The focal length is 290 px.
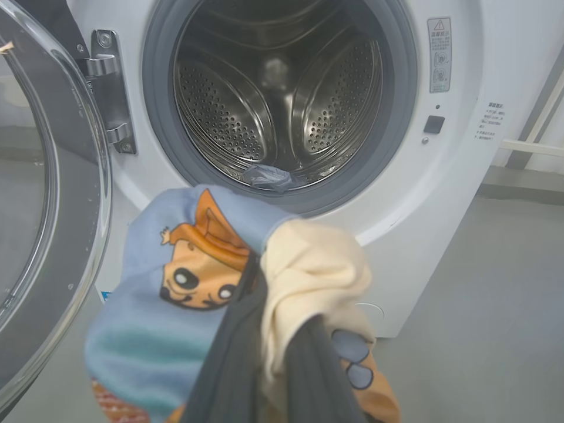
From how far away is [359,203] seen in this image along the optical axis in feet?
1.423

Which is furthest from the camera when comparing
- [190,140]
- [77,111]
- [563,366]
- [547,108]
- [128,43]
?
[547,108]

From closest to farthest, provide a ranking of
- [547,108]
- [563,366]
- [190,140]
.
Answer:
[190,140]
[563,366]
[547,108]

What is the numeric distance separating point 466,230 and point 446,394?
2.263 feet

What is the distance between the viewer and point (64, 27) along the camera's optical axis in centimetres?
23.9

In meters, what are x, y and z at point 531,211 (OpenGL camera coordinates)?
(1.086, 0.001, -1.229)

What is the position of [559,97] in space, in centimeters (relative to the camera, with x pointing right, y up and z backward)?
(112.4, 46.3, -110.7)

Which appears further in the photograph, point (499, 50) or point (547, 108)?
point (547, 108)

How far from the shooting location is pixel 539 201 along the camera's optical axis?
1.267 m

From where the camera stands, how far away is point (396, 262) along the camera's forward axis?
0.476 metres

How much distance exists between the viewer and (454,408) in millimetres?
519

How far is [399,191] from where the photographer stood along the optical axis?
0.422 metres

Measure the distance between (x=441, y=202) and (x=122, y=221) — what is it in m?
0.463

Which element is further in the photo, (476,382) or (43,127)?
(476,382)

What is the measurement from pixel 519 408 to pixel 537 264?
0.586 meters

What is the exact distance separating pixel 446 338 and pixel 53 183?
0.769m

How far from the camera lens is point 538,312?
747 mm

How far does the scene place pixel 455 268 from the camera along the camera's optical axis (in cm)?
86.9

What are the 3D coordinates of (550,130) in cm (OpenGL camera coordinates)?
(114.5, 34.6, -117.9)

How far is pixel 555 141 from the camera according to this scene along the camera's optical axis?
119.5cm

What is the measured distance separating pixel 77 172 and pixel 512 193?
1.570 m

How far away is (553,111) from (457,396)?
4.121 ft

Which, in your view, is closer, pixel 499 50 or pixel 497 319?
pixel 499 50
